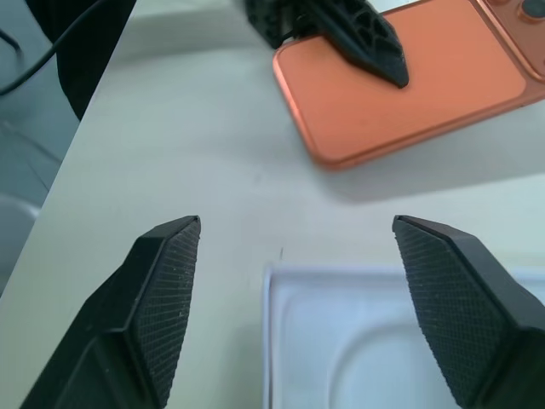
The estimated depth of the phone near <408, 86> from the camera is 0.167 meters.
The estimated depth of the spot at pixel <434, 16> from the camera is 0.180 meters.
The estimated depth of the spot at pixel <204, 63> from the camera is 0.251 meters.
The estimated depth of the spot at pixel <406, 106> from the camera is 0.163 meters.
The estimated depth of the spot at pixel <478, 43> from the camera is 0.171 meters.
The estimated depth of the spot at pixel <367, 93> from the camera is 0.168 meters.
